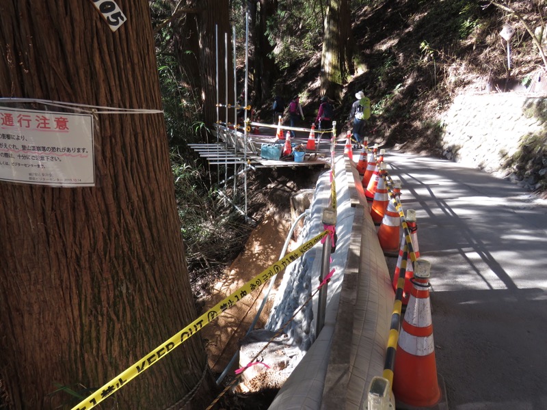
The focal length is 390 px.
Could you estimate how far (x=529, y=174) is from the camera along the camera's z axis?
26.0ft

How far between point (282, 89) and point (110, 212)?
25.3 metres

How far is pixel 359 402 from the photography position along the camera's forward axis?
80.3 inches

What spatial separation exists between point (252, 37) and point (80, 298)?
27907mm

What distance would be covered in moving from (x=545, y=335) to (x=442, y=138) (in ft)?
35.0

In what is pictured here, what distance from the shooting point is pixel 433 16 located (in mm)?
18312

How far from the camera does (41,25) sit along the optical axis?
69.6 inches

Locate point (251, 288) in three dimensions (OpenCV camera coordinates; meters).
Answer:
(-0.12, 0.48, 2.21)

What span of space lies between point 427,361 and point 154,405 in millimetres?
1718

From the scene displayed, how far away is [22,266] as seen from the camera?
6.51 ft

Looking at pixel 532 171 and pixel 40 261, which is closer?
pixel 40 261

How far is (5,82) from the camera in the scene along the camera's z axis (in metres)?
1.81

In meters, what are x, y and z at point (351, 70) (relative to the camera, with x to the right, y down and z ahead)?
(4.13, -7.19, 20.53)

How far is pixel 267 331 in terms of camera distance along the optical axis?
13.2 feet

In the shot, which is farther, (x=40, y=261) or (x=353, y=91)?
(x=353, y=91)

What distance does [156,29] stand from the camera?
7.61 metres

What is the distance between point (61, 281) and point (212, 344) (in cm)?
470

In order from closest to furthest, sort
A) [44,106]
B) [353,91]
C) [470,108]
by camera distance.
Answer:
1. [44,106]
2. [470,108]
3. [353,91]

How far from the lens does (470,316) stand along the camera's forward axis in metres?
3.57

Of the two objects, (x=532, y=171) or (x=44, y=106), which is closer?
(x=44, y=106)

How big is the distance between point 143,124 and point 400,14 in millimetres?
23195

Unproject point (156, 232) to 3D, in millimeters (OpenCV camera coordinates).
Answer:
(-707, 168, 2340)

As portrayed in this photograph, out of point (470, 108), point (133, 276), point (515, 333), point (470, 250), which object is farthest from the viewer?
point (470, 108)
